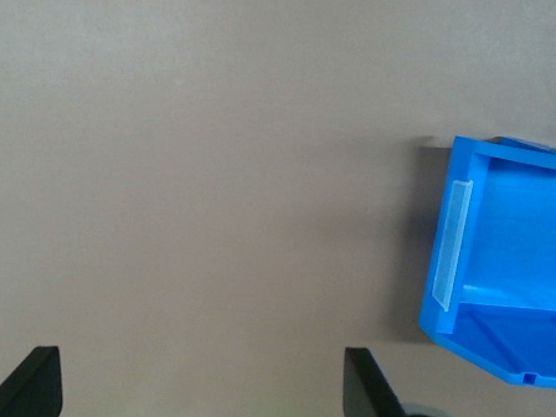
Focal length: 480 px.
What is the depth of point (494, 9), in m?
0.524
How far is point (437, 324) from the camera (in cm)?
54.0
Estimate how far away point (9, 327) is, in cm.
66.0
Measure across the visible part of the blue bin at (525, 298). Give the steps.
Real span ≈ 23.6 cm
Edges: (520, 384), (543, 147)
Apparent span = √((543 - 520)² + (384 - 147)²) = 238 px
